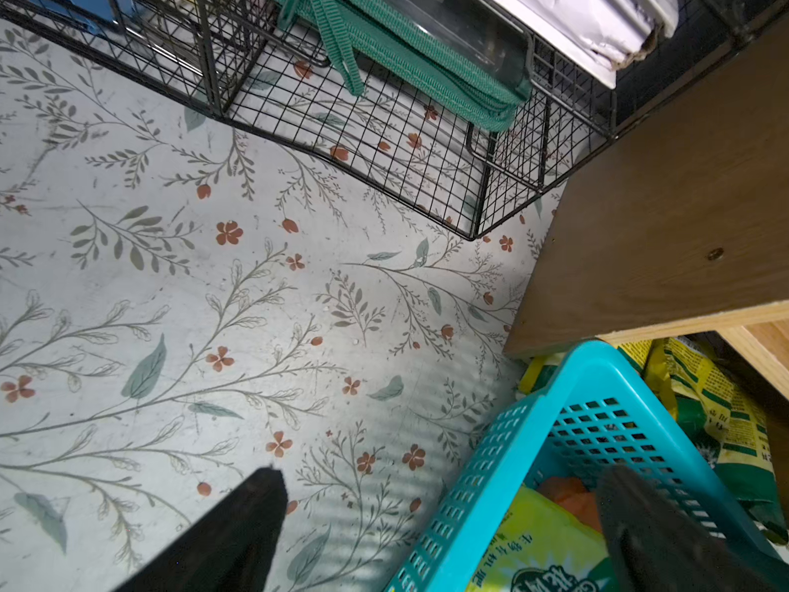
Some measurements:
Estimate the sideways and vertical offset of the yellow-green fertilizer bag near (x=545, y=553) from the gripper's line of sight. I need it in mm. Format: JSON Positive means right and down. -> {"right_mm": 60, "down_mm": 117}
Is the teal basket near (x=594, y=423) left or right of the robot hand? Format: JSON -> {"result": "right"}
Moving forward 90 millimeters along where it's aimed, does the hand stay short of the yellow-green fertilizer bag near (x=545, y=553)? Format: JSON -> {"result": false}
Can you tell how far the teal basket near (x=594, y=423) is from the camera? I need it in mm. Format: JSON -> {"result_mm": 241}
